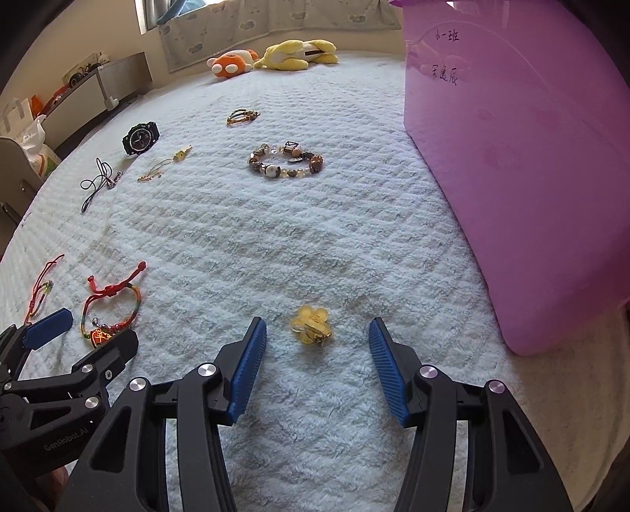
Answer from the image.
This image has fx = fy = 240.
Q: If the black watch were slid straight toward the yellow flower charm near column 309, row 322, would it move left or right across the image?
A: right
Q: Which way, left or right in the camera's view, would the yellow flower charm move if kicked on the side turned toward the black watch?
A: right
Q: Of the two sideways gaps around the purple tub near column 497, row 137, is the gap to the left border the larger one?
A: yes
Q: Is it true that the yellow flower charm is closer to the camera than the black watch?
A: yes
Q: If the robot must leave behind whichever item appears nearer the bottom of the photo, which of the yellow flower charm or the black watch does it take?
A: the black watch
